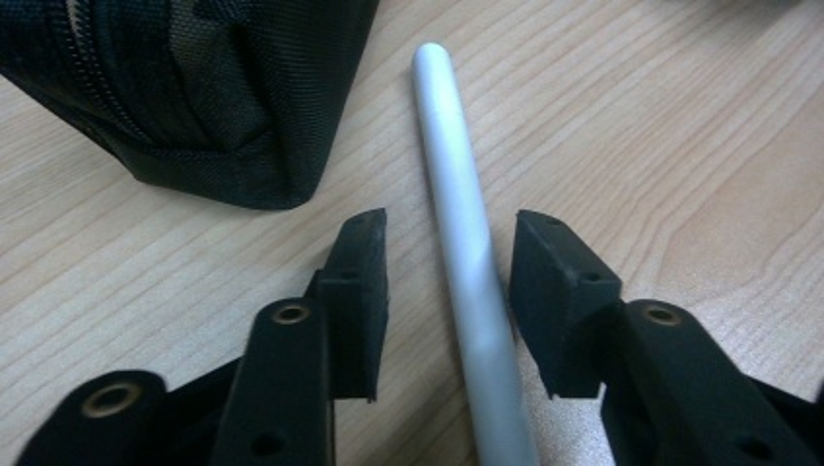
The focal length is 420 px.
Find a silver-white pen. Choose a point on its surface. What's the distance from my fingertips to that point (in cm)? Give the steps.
Where the fingertips would meet: pixel (448, 261), depth ≈ 11.4 cm
Silver-white pen: pixel (465, 253), depth ≈ 9.2 cm
Ahead = object depth − fingertip depth = 9.2 − 11.4 = -2.2 cm
Right of the fingertips ≈ 0.2 cm
Down from the fingertips ≈ -0.3 cm
Distance = √(ahead² + right² + down²) = √((-2.2)² + 0.2² + (-0.3)²) = 2.2 cm
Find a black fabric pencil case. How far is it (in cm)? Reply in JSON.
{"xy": [195, 88], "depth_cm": 7.5}
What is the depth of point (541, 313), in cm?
8.0
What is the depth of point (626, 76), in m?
0.141
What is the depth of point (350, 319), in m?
0.071
